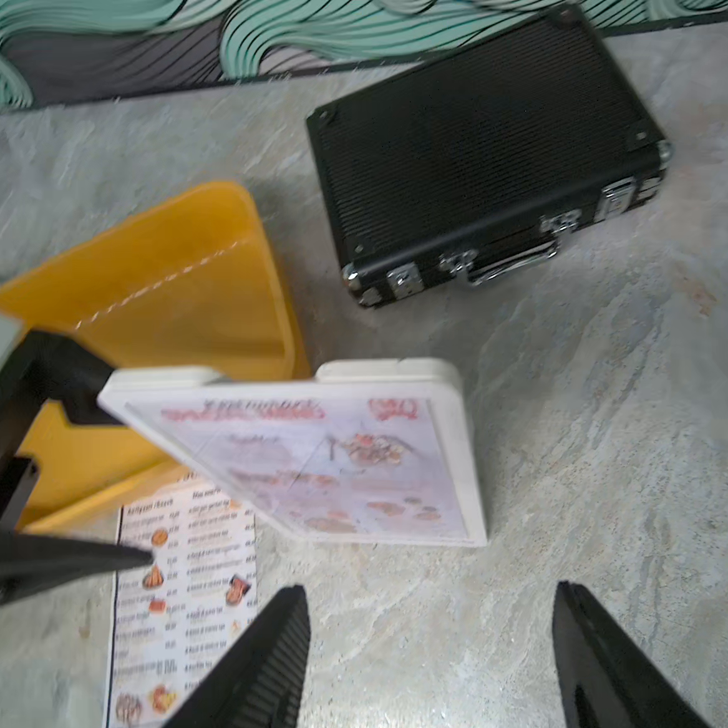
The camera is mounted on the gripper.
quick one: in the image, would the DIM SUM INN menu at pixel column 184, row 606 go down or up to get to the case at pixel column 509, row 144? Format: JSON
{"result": "up"}
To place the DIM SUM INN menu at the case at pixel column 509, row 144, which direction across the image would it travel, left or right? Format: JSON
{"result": "right"}
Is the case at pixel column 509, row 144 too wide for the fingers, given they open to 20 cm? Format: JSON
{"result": true}
